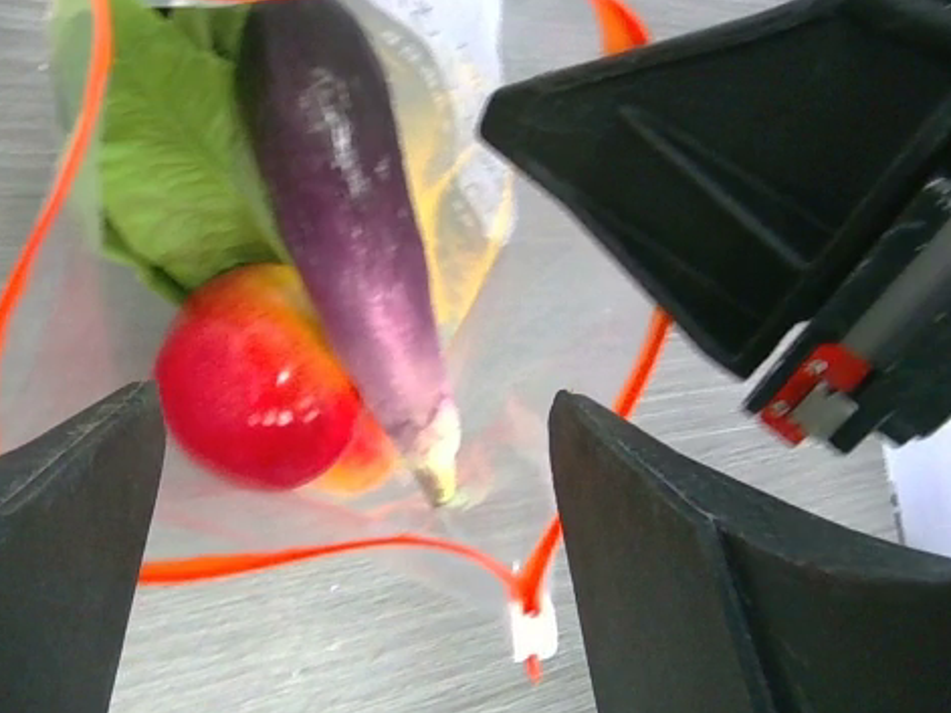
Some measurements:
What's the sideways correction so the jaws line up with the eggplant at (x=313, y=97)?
left: 0.013 metres
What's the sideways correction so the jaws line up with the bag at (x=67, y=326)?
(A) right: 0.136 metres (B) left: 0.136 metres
B
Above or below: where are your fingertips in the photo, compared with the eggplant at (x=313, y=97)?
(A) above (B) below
B
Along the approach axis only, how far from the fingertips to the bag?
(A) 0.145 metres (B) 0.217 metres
A
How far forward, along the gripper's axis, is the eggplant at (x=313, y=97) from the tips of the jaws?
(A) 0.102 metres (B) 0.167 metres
A
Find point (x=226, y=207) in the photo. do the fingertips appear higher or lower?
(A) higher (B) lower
B
